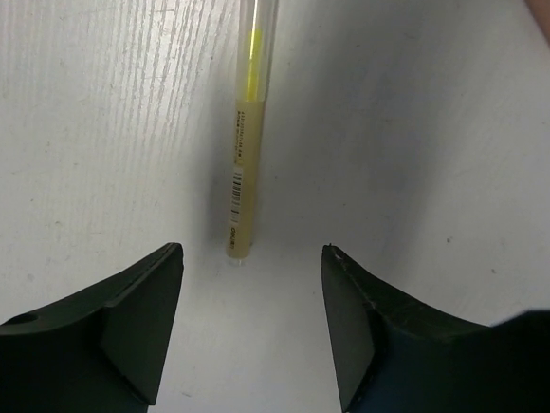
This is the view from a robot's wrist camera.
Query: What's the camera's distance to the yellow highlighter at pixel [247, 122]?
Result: Roughly 0.153 m from the viewpoint.
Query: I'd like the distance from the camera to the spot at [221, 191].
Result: Roughly 0.174 m from the viewpoint.
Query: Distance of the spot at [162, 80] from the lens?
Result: It's 0.151 m away.
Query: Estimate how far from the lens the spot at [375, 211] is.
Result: Roughly 0.182 m from the viewpoint.
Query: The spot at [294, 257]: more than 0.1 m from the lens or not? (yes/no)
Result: yes
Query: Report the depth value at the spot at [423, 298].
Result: Depth: 0.208 m.
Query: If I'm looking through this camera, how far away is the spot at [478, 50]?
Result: About 0.150 m from the camera.
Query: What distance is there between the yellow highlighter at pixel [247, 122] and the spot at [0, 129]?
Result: approx 0.109 m
